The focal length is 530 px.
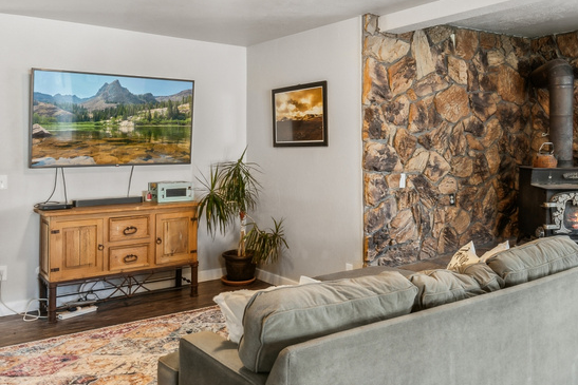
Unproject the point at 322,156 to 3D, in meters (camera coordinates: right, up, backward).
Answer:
(0.31, 0.33, -4.79)

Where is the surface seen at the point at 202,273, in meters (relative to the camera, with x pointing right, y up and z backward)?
(-0.89, -0.83, -5.55)

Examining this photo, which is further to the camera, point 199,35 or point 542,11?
point 199,35

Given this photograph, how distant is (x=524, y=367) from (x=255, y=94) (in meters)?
4.01

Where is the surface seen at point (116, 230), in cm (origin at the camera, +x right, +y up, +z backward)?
(-146, -31, -457)

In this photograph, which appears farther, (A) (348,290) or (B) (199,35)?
(B) (199,35)

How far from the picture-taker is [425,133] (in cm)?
472

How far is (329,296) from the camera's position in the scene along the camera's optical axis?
1.83 metres

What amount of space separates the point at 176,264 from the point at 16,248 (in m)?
1.32

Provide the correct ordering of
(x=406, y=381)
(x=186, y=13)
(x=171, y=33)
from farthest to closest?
(x=171, y=33), (x=186, y=13), (x=406, y=381)

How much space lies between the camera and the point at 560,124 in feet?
16.4

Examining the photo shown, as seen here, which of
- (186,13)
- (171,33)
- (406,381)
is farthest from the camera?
(171,33)

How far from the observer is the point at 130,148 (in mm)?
4959

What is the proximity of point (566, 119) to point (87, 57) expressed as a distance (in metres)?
4.50

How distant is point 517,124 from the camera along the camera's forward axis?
5.52 metres

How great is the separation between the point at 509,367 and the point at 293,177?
319 cm

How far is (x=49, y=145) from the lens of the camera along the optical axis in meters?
4.56

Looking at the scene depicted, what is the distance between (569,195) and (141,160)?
3906 millimetres

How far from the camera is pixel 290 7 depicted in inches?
160

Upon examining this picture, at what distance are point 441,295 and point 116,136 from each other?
12.0ft

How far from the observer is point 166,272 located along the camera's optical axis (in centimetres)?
530

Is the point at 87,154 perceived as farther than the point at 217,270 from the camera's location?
No

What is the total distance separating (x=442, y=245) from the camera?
4.94 m
